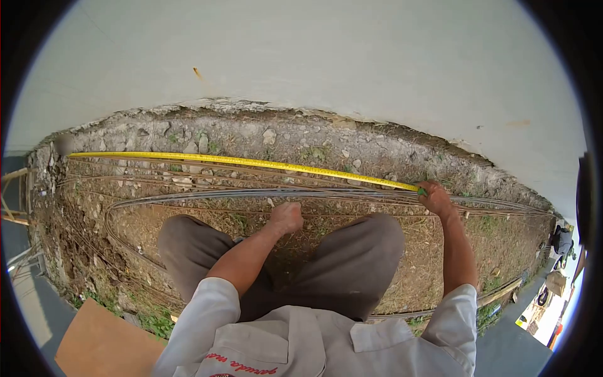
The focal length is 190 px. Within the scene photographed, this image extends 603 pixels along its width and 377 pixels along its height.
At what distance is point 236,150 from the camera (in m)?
0.680

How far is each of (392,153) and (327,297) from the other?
0.577 meters

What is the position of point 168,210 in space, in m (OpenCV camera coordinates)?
(-0.532, 0.042, 0.683)

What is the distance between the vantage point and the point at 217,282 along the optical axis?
28.1 cm

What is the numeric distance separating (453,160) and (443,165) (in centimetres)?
8.3

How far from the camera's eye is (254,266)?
38.0 centimetres

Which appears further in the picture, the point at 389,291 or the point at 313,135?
the point at 389,291

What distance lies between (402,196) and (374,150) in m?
0.217

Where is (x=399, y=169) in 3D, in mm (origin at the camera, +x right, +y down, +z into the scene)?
(412, -121, 691)

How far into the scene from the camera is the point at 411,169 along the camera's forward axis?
688mm

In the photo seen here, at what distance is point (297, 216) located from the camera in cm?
53.8

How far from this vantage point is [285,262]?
28.15 inches

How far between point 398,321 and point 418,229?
2.046 feet

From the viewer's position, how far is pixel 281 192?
0.691 m

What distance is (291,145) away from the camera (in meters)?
0.671

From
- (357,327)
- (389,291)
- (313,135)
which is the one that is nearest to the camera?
(357,327)

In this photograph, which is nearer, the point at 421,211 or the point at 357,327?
the point at 357,327

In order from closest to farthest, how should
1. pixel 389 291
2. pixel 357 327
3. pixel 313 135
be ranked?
1. pixel 357 327
2. pixel 313 135
3. pixel 389 291

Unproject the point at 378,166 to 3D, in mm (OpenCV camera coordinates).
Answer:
(310, -126, 683)

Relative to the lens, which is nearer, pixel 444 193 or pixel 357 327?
pixel 357 327

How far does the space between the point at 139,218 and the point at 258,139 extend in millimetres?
668

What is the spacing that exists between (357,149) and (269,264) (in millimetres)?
541

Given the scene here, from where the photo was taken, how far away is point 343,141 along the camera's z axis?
0.661 meters
